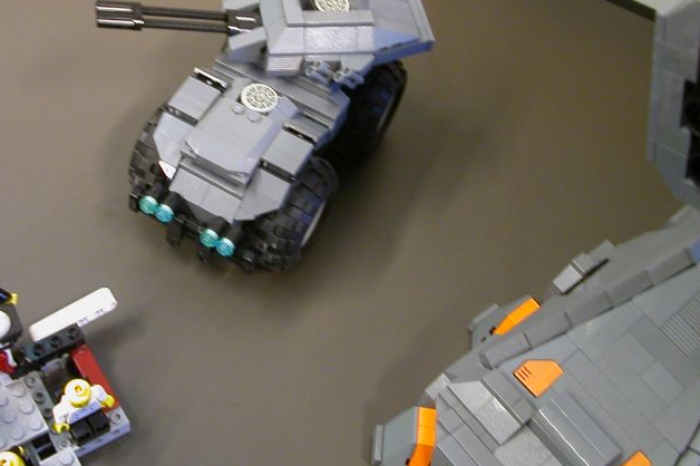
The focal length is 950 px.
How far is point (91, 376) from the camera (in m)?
0.386
